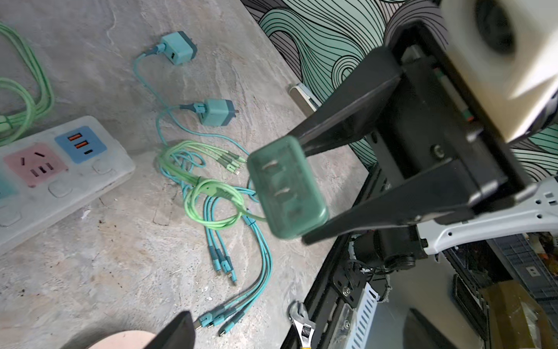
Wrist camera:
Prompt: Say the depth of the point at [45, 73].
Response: 341 millimeters

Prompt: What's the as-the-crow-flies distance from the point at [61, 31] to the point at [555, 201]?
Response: 697 millimeters

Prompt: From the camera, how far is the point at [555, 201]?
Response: 315 millimeters

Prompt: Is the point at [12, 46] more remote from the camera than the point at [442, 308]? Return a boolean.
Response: false

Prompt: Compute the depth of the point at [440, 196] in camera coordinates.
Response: 109 millimeters

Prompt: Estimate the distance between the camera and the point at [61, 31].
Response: 376 millimeters

